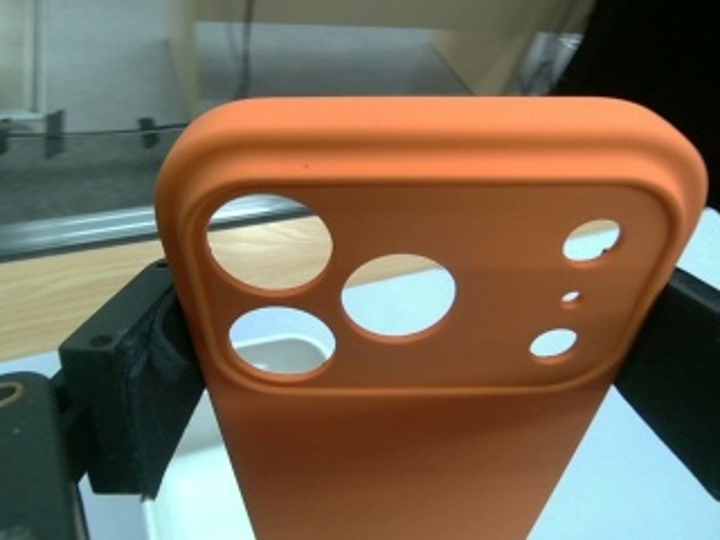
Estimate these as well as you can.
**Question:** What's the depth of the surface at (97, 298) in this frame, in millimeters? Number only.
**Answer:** 373

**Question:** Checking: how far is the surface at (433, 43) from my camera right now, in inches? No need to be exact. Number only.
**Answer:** 88

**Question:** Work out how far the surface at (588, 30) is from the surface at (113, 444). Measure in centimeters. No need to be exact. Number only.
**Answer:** 166

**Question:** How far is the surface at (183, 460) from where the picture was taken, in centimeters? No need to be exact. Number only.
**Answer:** 30

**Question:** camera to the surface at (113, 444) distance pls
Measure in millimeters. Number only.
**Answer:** 69

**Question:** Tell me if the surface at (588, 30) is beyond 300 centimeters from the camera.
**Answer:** no

